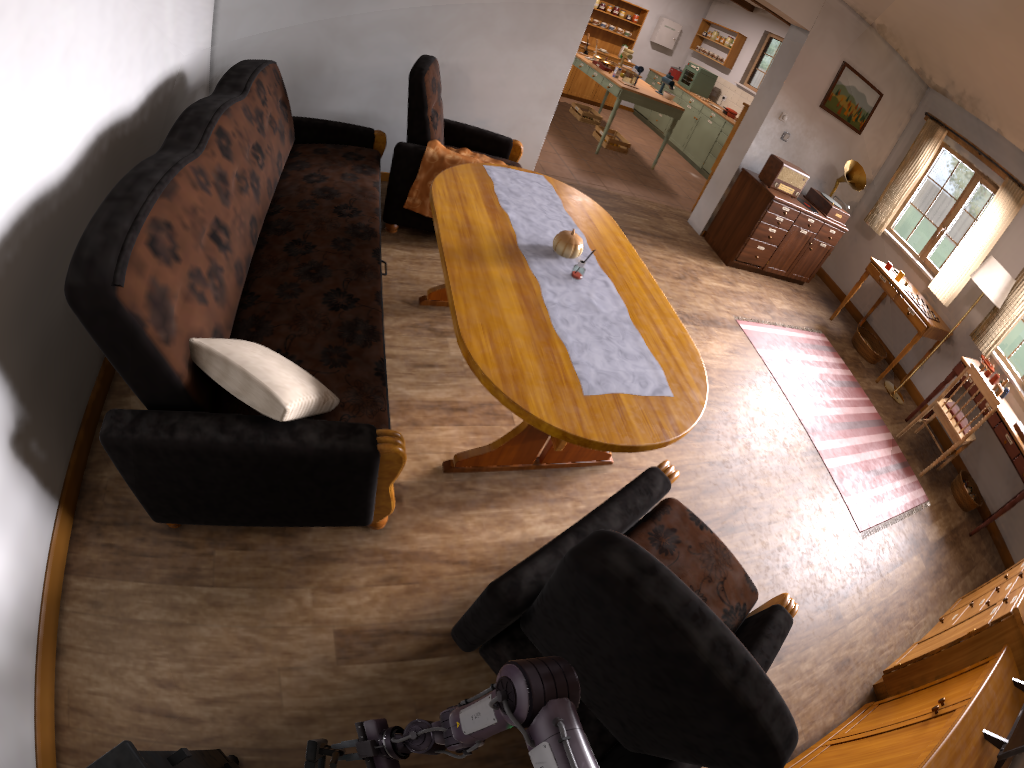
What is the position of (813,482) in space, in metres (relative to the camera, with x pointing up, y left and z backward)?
(-0.550, -1.682, -2.314)

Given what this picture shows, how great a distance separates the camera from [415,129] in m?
2.26

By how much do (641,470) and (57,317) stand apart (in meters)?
2.32

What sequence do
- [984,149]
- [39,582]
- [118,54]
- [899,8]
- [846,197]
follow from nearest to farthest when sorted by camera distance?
[39,582] < [118,54] < [899,8] < [984,149] < [846,197]

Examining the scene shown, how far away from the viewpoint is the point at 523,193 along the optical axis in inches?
79.30

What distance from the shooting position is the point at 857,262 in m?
4.12

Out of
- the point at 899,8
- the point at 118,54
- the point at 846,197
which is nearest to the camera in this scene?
the point at 118,54

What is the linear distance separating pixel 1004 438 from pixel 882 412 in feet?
3.64

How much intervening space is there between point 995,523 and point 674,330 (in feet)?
13.05

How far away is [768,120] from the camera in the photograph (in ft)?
10.43

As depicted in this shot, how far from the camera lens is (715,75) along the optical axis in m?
5.53

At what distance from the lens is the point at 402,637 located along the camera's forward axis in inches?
51.64

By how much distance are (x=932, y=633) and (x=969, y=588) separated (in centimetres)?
121.8

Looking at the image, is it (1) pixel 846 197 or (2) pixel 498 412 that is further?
(1) pixel 846 197

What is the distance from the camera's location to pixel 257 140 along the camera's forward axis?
160.1cm

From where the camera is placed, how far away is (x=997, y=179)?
8.079ft

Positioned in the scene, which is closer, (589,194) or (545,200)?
(545,200)

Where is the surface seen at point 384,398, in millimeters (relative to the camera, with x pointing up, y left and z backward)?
(-42, 370, -1376)

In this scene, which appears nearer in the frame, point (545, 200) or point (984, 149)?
point (545, 200)

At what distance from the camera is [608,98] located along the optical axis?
6.41 m

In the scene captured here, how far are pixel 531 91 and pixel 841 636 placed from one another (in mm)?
3569

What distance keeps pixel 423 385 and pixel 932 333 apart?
404.7cm

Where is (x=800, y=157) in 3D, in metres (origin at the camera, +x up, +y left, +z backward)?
(2.035, -2.592, -3.502)
